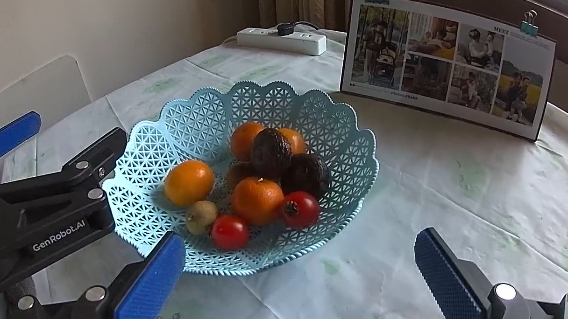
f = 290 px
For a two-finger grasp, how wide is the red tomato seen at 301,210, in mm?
26
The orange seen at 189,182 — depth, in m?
0.217
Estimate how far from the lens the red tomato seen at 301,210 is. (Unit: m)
0.192
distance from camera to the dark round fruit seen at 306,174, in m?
0.221
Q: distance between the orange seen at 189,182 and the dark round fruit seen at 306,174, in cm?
9.3
